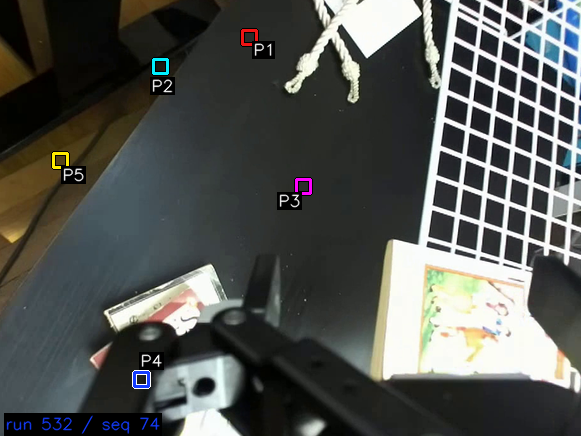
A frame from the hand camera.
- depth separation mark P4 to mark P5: 785 millimetres.
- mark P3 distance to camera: 547 millimetres.
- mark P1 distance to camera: 545 millimetres.
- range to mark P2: 953 millimetres.
